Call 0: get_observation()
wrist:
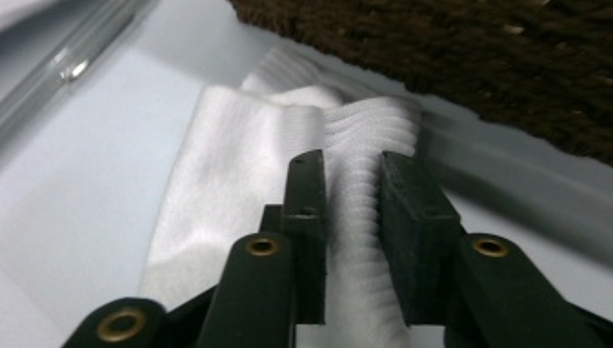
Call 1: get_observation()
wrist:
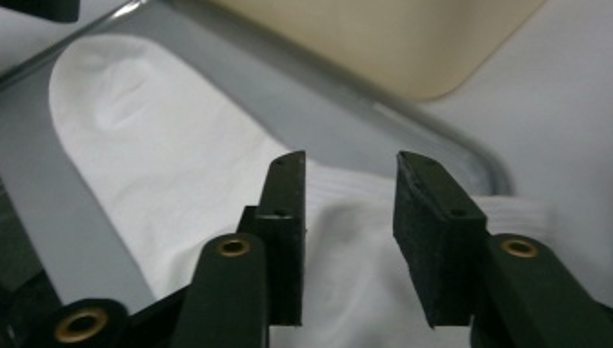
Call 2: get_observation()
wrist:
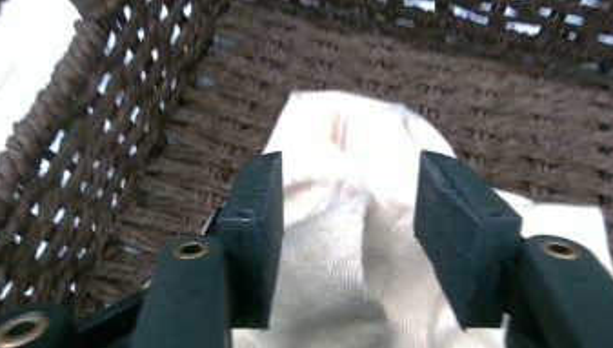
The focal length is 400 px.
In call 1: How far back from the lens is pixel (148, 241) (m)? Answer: Around 0.179m.
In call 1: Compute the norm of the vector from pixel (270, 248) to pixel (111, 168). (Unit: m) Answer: About 0.163m apart.
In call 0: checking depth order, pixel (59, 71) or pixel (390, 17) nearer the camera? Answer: Pixel (390, 17).
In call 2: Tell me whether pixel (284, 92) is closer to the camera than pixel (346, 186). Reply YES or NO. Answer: NO
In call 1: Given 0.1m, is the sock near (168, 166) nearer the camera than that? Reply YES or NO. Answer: NO
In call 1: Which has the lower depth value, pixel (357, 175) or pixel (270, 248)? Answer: Pixel (270, 248) is closer.
